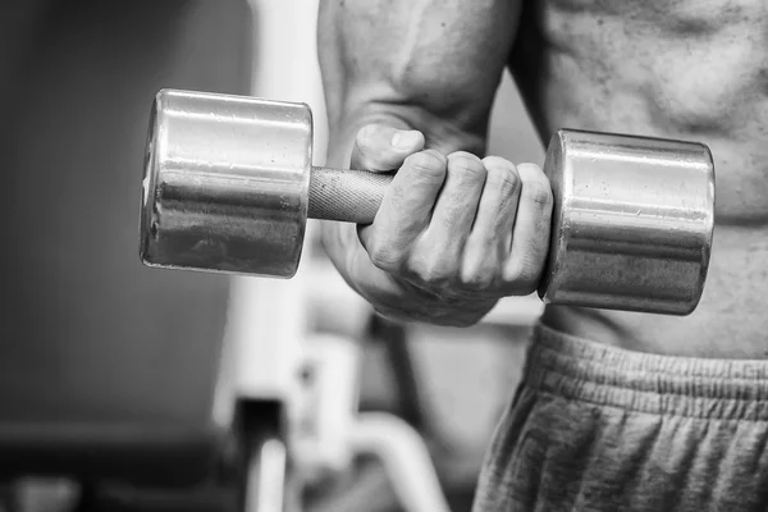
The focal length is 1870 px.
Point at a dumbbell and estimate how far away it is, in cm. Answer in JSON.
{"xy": [274, 190], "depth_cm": 90.5}
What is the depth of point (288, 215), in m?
0.908
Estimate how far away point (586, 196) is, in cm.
92.1
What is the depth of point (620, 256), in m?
0.921
